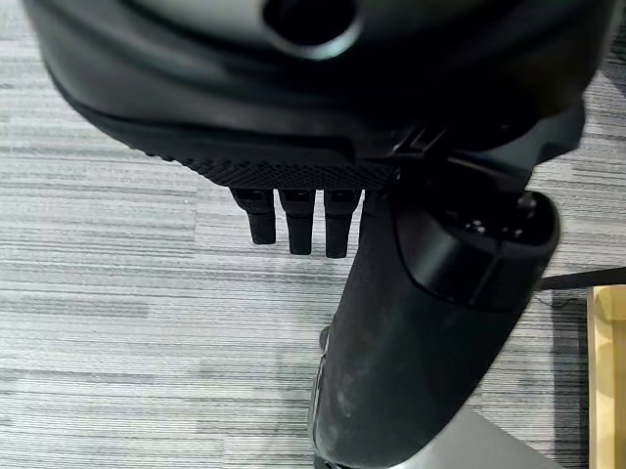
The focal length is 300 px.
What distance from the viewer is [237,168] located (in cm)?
7.5

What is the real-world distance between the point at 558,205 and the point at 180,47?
716 mm

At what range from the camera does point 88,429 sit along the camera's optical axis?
504 mm

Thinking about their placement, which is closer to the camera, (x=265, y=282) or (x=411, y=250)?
(x=411, y=250)

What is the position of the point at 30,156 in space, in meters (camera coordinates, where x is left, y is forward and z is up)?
(0.530, 0.525, 0.160)

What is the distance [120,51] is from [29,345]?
0.698m

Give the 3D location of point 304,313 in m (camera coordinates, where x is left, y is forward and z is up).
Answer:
(0.041, 0.540, -0.123)

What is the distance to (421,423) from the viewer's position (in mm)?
66

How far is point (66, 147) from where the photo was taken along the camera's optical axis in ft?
1.746

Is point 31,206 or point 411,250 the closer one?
point 411,250

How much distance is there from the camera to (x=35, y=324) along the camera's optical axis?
1.664 feet

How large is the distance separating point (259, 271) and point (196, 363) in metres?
0.194

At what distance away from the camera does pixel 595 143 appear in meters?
0.591

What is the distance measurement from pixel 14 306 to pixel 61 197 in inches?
8.00

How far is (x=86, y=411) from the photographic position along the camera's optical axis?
1.656ft

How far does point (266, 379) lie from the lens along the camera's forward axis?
533 millimetres

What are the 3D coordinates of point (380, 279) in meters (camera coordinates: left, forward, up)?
(-0.010, 0.055, -0.006)

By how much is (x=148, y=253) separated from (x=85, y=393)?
0.850 ft

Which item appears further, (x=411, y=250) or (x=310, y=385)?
(x=310, y=385)

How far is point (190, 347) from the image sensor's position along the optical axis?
52.1 centimetres

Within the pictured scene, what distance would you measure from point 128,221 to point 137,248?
0.052 metres
